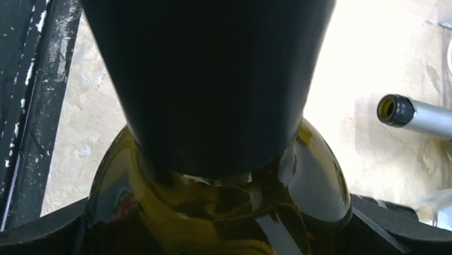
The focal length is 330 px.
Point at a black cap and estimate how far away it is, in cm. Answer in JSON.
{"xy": [395, 110], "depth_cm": 27.6}
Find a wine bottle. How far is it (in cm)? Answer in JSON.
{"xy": [219, 200], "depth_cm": 7.2}
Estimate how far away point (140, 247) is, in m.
0.075
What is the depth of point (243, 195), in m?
0.074
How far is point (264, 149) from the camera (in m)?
0.070
